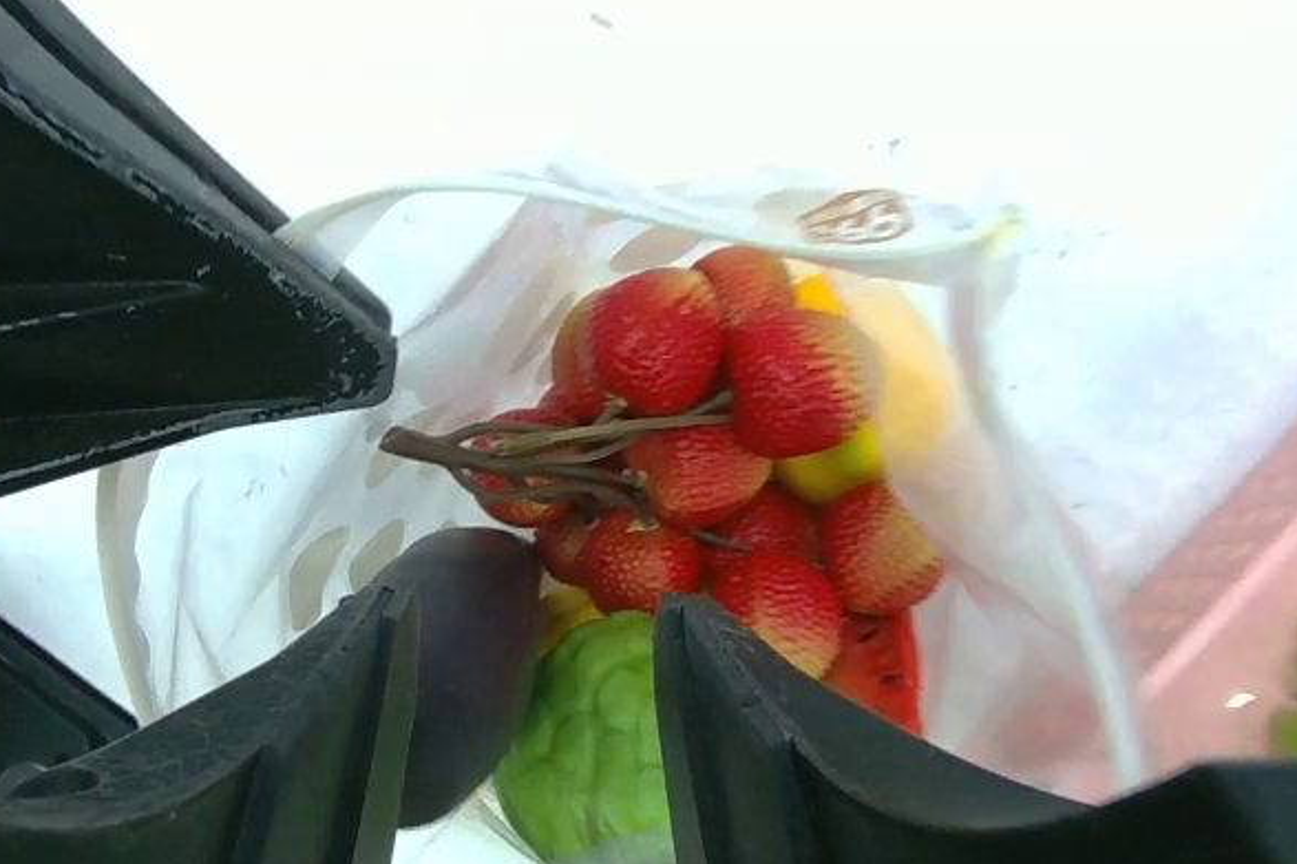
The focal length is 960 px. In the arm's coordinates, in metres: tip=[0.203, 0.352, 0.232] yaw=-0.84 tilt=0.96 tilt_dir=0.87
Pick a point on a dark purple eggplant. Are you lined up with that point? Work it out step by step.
Dark purple eggplant: pixel (482, 672)
Going straight down, the gripper lands at: (617, 581)
Offset right in the picture ~ -0.018 m
Offset up in the picture ~ -0.016 m
Picture right, in the arm's axes = (cos(yaw), sin(yaw)) = (cos(-0.84), sin(-0.84)) = (0.667, -0.745)
Picture up, in the arm's axes = (-sin(yaw), cos(yaw)) = (0.745, 0.667)
Move = offset right * picture right + offset up * picture up = -0.018 * (0.667, -0.745) + (-0.016) * (0.745, 0.667) = (-0.024, 0.003) m
Target = tip + move = (0.203, 0.352) + (-0.024, 0.003) = (0.179, 0.355) m
Distance to move = sqrt((-0.024)**2 + 0.003**2) = 0.024 m
Lined up (within 0.02 m)? 0.024 >= 0.02, so no
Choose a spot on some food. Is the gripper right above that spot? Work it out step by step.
Food: pixel (580, 783)
Going straight down, the gripper lands at: (617, 581)
Offset right in the picture ~ -0.005 m
Offset up in the picture ~ -0.048 m
Picture right, in the arm's axes = (cos(yaw), sin(yaw)) = (cos(-0.84), sin(-0.84)) = (0.667, -0.745)
Picture up, in the arm's axes = (-sin(yaw), cos(yaw)) = (0.745, 0.667)
Move = offset right * picture right + offset up * picture up = -0.005 * (0.667, -0.745) + (-0.048) * (0.745, 0.667) = (-0.039, -0.028) m
Target = tip + move = (0.203, 0.352) + (-0.039, -0.028) = (0.164, 0.324) m
Distance to move = sqrt((-0.039)**2 + (-0.028)**2) = 0.048 m
Lined up (within 0.02 m)? 0.048 >= 0.02, so no
